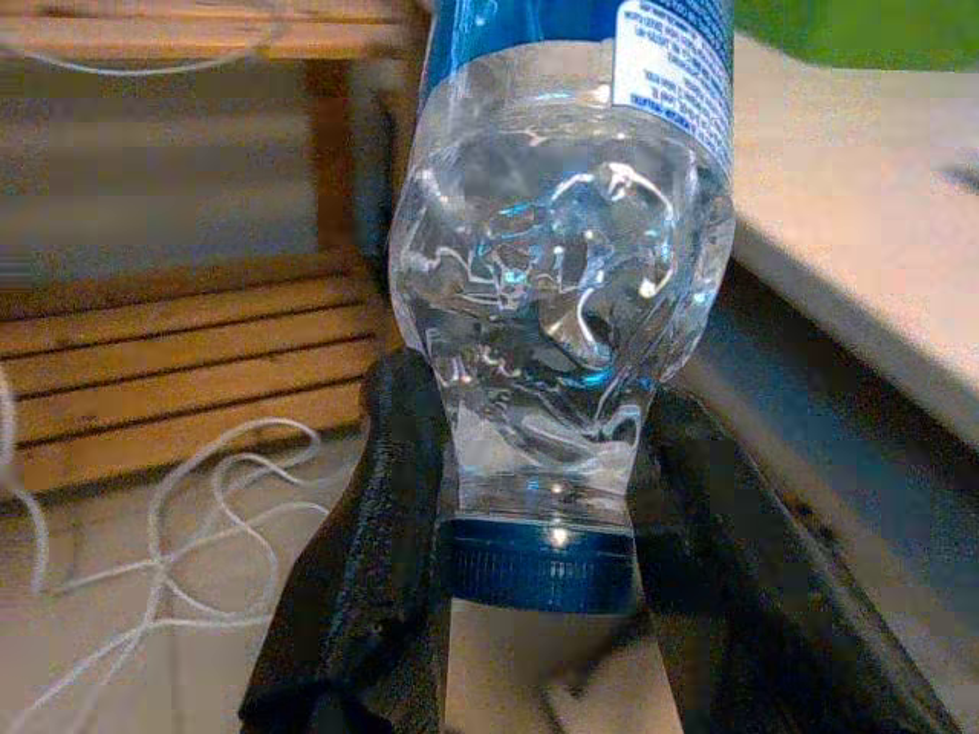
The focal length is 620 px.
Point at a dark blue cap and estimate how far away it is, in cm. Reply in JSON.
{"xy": [508, 565], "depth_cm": 8.3}
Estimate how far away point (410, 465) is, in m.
0.07
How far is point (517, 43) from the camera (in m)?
0.10
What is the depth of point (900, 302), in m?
0.17
